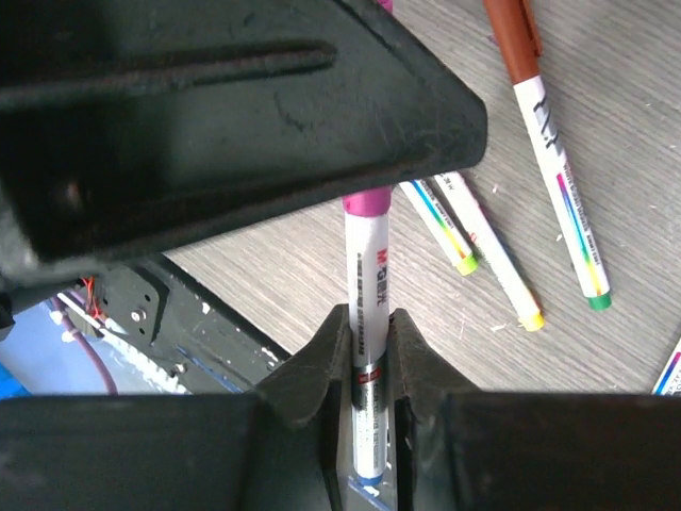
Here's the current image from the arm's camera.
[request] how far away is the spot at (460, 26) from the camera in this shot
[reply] I'd estimate 17.8 centimeters.
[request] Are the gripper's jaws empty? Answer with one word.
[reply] No
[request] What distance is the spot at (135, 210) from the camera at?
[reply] Roughly 7.5 centimeters from the viewpoint.
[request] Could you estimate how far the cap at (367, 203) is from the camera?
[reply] Maybe 10.8 centimeters.
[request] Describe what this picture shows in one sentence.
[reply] A black gripper holds a white marker with a pinkish-purple cap above a grey wood-grain surface where several other white markers lie.
